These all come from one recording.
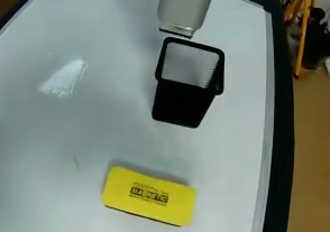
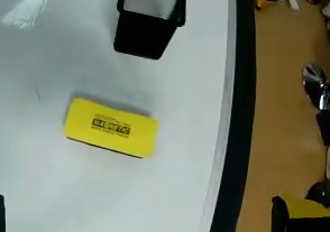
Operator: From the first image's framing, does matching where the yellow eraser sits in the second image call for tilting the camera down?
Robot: yes
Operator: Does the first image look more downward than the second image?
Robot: no
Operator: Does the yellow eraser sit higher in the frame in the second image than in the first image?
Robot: yes
